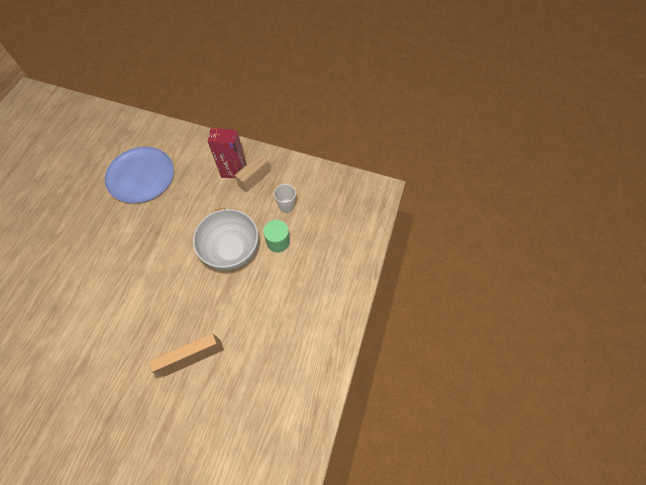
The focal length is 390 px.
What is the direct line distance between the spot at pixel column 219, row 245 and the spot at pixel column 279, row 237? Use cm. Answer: ~15.7 centimetres
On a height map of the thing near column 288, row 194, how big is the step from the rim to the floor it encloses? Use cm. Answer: ~5.7 centimetres
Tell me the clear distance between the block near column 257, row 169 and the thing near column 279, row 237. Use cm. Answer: ~13.4 centimetres
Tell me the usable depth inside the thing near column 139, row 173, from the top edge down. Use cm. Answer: ~1.4 centimetres
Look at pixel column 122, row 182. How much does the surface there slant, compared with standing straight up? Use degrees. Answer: ~90 degrees
